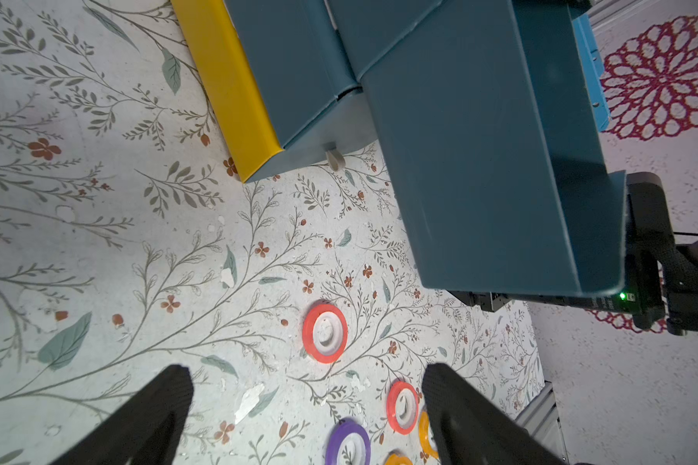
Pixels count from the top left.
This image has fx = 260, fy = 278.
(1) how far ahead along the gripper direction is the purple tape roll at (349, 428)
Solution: 9.1 centimeters
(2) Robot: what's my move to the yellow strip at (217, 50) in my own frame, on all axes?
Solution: left by 7.4 centimeters, then up by 11.3 centimeters, then forward by 17.5 centimeters
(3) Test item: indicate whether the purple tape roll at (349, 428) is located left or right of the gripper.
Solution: right
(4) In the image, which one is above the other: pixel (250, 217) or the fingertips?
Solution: pixel (250, 217)
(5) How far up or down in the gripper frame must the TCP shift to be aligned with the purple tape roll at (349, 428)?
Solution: down by 20.4 centimeters
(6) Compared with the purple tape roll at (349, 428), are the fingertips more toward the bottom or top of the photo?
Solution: top
